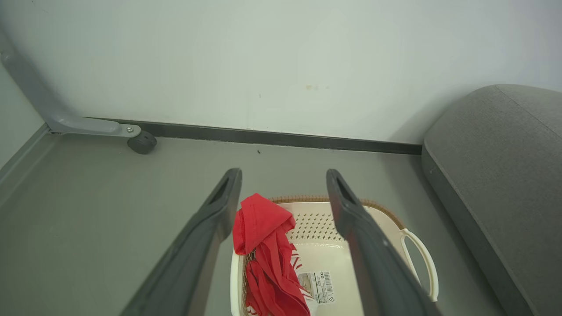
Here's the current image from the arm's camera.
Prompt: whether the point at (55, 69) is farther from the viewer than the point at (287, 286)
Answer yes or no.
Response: Yes.

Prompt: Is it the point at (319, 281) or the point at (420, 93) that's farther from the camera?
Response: Between the point at (319, 281) and the point at (420, 93), the one lying at greater depth is the point at (420, 93).

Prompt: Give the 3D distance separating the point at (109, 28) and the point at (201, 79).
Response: The vector from the point at (109, 28) to the point at (201, 79) has a length of 19.1 centimeters.

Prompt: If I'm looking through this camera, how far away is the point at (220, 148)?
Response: From where the picture was taken, the point at (220, 148) is about 60.6 centimeters away.

